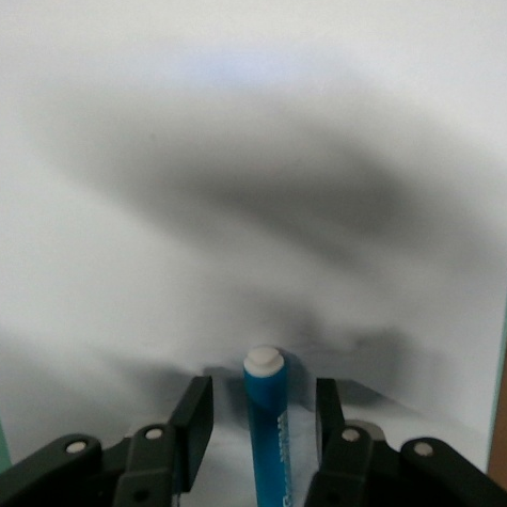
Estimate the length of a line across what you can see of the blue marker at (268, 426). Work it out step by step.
True span: about 1.4 cm
Edge pixels: (250, 427), (288, 426)
Span in the image = sqrt((288 - 250)^2 + (427 - 426)^2) = 38 px
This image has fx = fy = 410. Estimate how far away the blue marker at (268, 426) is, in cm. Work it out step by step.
Depth = focal length * true span / span in the image = 410 * 1.4 / 38 = 15.1 cm
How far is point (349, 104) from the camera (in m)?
0.135
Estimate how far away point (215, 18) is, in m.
0.131
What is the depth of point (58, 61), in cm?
13.8
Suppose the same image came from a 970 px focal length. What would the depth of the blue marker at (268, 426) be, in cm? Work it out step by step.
Depth = focal length * true span / span in the image = 970 * 1.4 / 38 = 35.7 cm
